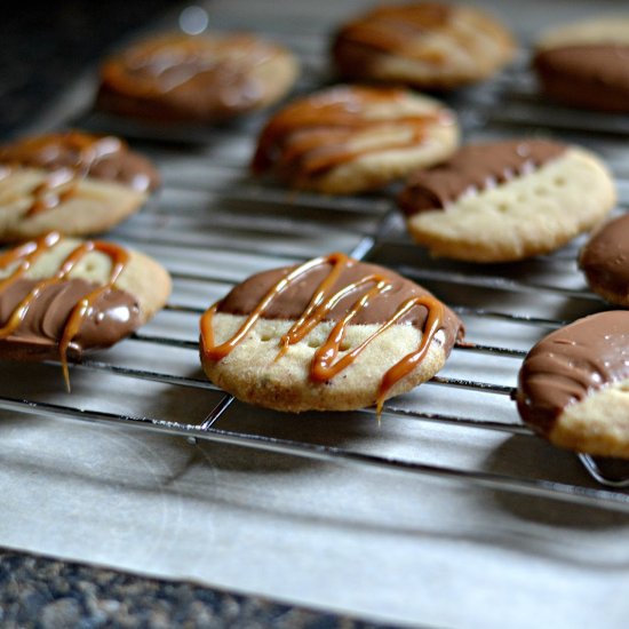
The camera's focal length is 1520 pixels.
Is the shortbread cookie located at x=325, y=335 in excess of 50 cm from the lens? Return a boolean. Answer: false
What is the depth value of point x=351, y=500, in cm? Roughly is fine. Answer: That's 33 cm.
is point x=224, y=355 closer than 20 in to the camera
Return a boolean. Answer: true
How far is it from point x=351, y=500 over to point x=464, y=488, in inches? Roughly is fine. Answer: The distance is about 1 in.
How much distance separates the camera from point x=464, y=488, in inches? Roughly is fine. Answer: Roughly 13 in.
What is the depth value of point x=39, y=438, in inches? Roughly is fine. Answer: Looks like 14 in.
